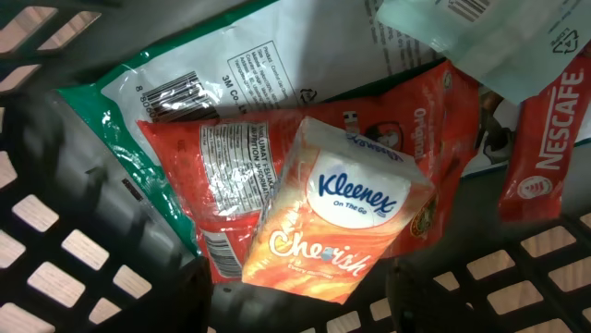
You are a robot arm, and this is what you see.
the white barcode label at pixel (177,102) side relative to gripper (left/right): Left.
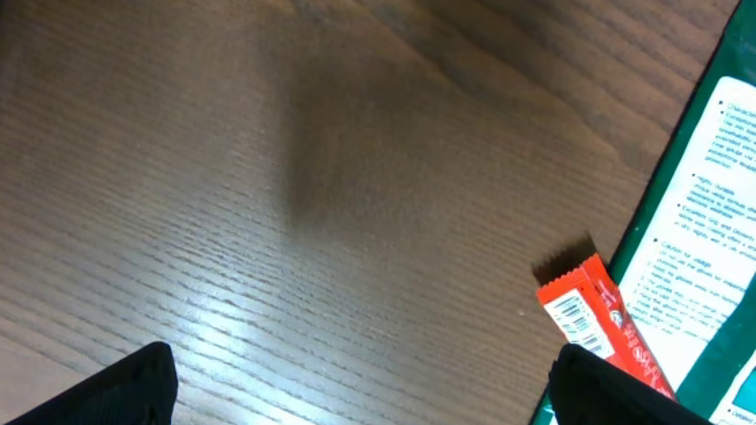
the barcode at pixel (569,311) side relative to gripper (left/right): Right.
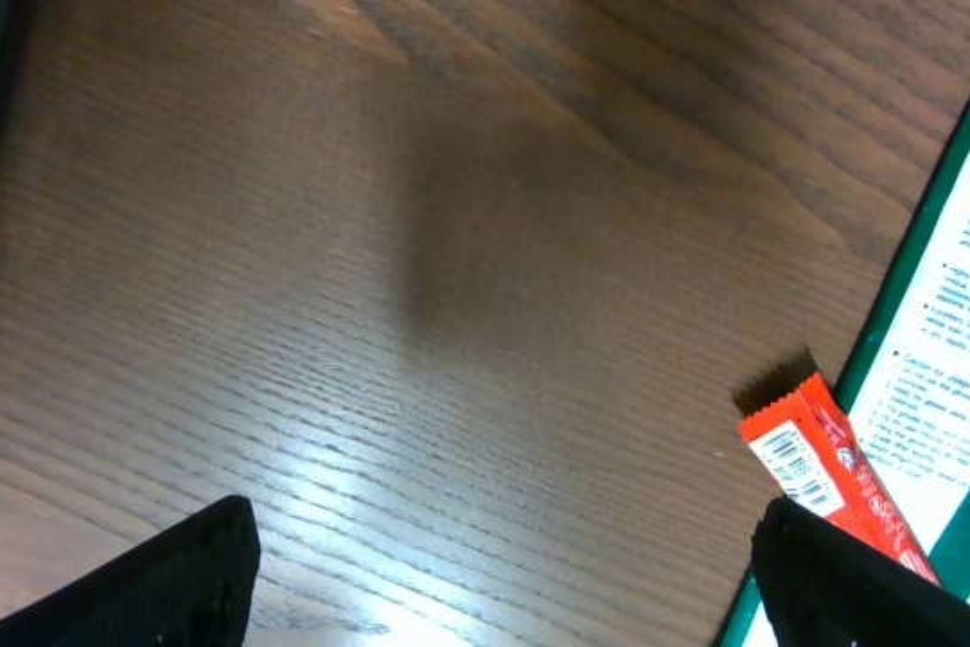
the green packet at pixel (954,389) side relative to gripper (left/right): Right.
